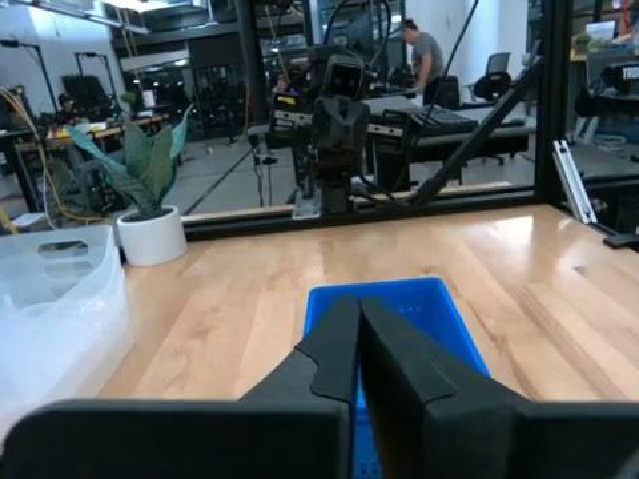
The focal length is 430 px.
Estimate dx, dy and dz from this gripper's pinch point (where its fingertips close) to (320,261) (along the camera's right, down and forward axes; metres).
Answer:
(-0.008, 0.011, 0.506)

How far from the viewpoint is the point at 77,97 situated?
13.992ft

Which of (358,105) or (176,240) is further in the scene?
(176,240)

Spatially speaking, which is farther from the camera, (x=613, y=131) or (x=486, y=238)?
(x=613, y=131)

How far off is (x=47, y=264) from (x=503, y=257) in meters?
0.539

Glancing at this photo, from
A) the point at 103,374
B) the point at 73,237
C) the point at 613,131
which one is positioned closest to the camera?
the point at 103,374

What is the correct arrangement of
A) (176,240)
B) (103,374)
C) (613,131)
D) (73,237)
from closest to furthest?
1. (103,374)
2. (73,237)
3. (176,240)
4. (613,131)

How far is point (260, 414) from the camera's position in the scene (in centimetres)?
3.5

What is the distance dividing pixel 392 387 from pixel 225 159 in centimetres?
507.1

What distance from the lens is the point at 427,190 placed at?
75.1cm

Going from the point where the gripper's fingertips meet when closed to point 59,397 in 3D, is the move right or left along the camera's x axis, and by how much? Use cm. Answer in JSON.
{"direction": "left", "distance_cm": 21.3}

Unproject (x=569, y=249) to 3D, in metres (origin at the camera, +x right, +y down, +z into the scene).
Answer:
(0.322, 0.013, 0.556)

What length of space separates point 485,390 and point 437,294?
309mm

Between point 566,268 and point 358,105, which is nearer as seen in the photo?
point 566,268

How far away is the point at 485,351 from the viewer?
37.7cm

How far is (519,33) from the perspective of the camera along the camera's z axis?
4.239m

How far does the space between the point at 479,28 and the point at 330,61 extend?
4553 mm

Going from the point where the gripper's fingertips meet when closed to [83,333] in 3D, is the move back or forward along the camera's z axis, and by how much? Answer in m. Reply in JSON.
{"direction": "forward", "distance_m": 0.254}

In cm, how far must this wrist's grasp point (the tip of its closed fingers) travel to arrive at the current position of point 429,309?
27.5

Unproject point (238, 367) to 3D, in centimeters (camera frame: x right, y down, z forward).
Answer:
(-7.5, 11.9, 39.9)

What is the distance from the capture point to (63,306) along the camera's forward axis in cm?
33.5

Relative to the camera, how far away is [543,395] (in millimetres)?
319

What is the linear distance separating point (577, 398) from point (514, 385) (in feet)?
0.139

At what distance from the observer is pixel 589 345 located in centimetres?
36.8

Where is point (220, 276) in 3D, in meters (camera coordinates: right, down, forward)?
(-0.141, 0.052, 0.610)

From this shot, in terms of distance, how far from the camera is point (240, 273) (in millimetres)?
607

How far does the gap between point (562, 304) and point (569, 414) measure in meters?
0.462
